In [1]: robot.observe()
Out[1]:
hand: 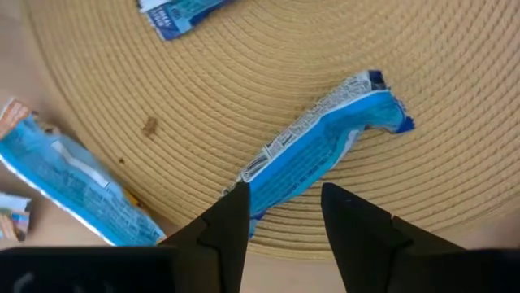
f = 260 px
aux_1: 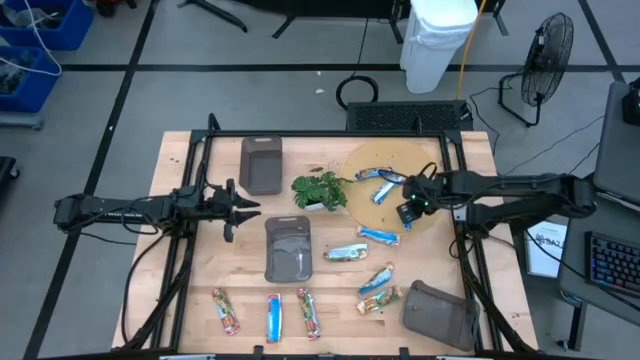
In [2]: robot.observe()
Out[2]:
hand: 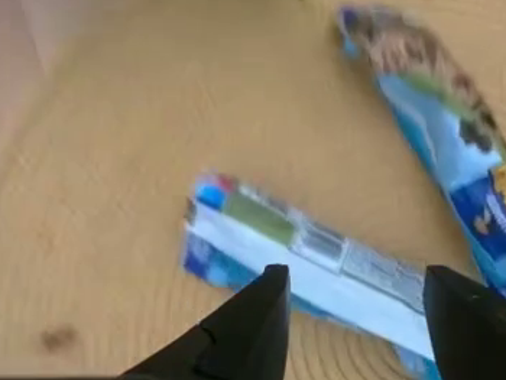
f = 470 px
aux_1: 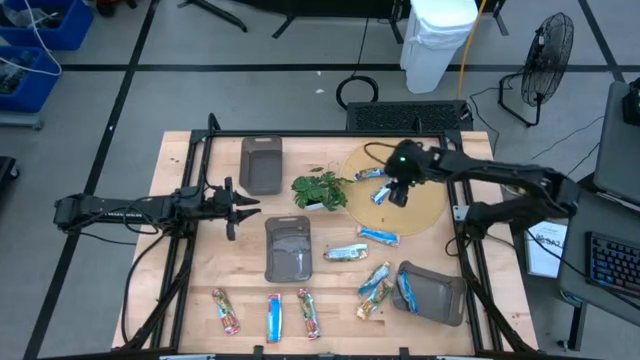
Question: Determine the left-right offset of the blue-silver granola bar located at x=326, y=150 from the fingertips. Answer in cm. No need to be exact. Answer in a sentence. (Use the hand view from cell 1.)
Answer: The side offset from the fingertips to the blue-silver granola bar located at x=326, y=150 works out to 2 centimetres right.

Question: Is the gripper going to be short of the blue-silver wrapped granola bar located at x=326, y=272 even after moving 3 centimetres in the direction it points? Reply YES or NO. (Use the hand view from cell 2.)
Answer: YES

